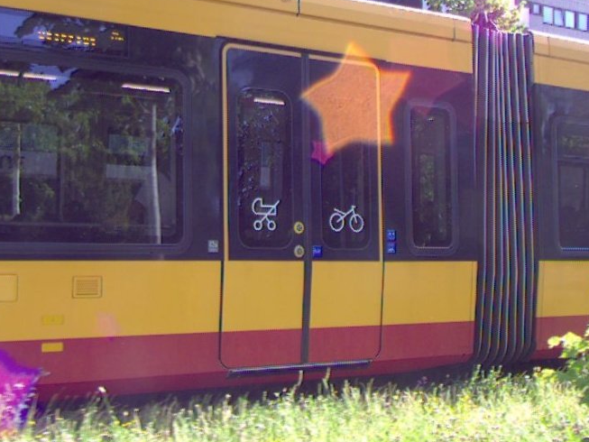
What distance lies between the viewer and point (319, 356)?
710cm

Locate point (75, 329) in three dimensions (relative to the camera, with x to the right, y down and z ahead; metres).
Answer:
(-1.49, 0.71, 5.92)

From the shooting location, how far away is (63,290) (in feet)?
19.3

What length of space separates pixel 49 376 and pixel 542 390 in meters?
3.95

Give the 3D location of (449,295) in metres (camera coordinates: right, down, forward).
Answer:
(1.36, 0.64, 7.99)

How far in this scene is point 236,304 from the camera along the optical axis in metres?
6.62

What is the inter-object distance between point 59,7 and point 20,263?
169 centimetres

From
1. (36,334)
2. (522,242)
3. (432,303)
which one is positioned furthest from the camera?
(522,242)

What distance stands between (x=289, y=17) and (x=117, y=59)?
1543 mm

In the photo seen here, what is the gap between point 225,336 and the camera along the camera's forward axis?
6.56 meters

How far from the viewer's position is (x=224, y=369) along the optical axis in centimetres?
671

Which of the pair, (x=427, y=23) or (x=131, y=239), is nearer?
(x=131, y=239)

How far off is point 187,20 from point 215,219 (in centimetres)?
142

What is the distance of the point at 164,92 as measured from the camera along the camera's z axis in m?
7.31

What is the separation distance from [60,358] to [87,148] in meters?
1.40

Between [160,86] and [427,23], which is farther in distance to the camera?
[427,23]

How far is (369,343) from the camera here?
7391 mm

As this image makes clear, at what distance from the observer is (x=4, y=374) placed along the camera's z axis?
5632 millimetres

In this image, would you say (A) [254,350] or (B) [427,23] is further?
(B) [427,23]

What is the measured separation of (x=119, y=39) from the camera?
20.0 ft

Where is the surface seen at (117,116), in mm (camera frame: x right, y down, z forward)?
(-1229, -696, 6093)

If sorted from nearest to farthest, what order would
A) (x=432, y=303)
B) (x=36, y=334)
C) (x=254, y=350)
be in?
(x=36, y=334)
(x=254, y=350)
(x=432, y=303)

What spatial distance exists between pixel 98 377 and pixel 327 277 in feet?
6.66
